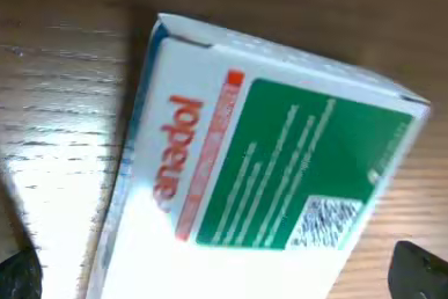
(1) Work out how the tool tip must move in its own frame to touch the box near x=273, y=130. Use cm. Number only. Use signs: + is right and up and forward.
Solution: [+1.3, +4.3, -0.5]
